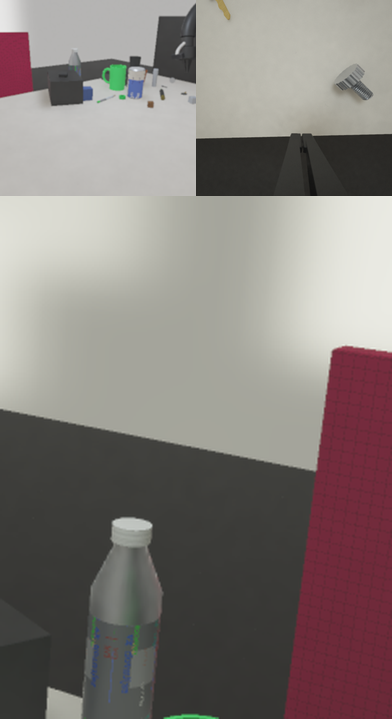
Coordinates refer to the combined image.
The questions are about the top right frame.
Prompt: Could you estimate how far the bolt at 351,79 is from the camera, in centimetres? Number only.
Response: 10.0

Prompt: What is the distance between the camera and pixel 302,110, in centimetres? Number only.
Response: 15.4

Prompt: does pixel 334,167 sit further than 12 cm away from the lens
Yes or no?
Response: Yes

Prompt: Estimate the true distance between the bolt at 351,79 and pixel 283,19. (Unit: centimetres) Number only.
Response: 9.9

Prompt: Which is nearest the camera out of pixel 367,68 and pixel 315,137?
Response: pixel 367,68

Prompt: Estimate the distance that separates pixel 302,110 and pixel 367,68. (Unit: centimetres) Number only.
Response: 9.5

